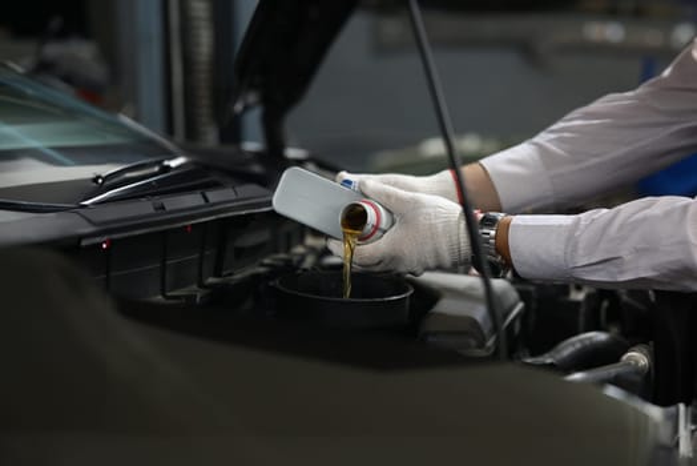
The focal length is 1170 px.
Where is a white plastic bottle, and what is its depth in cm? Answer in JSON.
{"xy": [329, 205], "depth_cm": 127.7}
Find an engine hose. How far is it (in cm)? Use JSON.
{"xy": [581, 352], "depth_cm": 136.0}
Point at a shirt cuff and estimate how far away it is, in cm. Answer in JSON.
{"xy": [519, 179], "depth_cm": 157.5}
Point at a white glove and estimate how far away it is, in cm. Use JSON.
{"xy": [413, 233], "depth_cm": 131.9}
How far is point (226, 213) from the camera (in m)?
1.311
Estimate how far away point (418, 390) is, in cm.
96.1
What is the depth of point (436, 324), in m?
1.329
